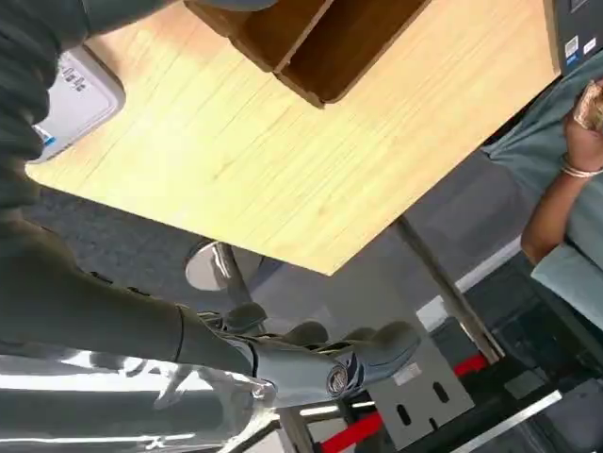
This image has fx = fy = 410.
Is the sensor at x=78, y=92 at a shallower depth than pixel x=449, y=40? Yes
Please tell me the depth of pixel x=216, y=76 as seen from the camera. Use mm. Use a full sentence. In camera coordinates, pixel x=216, y=76 has a depth of 322 mm.
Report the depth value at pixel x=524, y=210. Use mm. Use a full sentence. Pixel x=524, y=210 is at a depth of 2683 mm.
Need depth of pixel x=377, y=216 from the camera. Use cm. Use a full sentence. In this image, the depth of pixel x=377, y=216 is roughly 58 cm.
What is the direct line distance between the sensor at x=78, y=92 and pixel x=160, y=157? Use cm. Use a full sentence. Pixel x=160, y=157 lies at a distance from the sensor at x=78, y=92 of about 10 cm.
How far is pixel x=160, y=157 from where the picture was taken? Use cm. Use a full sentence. The distance between the lens and pixel x=160, y=157 is 35 cm.
